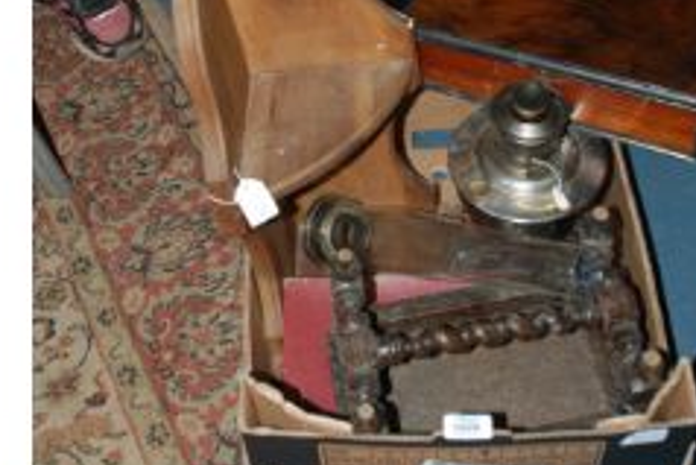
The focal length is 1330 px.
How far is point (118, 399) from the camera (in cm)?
130.8
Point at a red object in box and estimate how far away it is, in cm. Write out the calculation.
Position in the image: (320, 326)
Endpoints: (285, 364), (466, 279)
Span in pixels = sqrt((466 - 285)**2 + (364 - 279)**2) = 200 px
True span ~ 18.3 cm
Depth = focal length * true span / span in pixels = 1330 * 18.3 / 200 = 121.7 cm
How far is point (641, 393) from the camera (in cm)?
104.9
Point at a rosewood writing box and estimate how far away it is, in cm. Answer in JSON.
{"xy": [592, 19], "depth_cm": 122.7}
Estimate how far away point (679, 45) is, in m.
1.205
